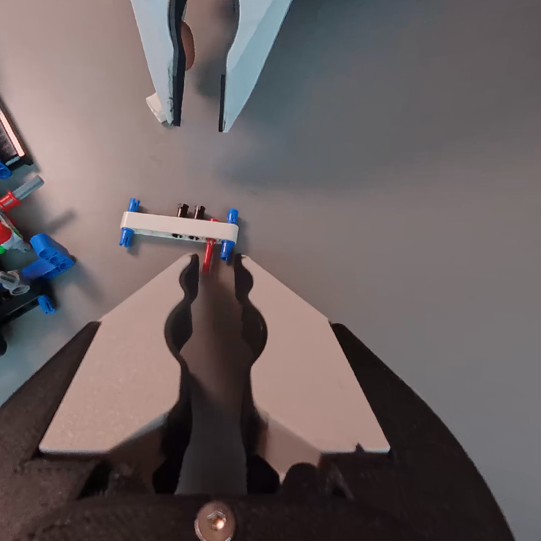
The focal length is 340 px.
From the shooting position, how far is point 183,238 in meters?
0.157

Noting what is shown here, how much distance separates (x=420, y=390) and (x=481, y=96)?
5.74 inches

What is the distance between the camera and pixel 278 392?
75 mm

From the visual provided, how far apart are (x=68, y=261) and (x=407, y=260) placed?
0.154 meters

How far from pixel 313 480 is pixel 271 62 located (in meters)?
0.199

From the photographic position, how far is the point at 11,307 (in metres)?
0.132

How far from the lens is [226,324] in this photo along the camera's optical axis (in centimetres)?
14.9

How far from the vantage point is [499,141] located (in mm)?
184

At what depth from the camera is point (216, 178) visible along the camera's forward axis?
0.558ft

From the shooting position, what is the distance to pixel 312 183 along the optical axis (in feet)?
0.564

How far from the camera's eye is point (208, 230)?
0.503 feet

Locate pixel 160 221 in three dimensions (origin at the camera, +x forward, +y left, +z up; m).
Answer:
(0.154, 0.052, 0.022)

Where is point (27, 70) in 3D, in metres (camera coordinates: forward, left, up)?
(0.183, 0.141, 0.115)

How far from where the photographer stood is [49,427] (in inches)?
2.34

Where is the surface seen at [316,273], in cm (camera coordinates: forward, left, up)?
(15.9, -1.9, -0.2)
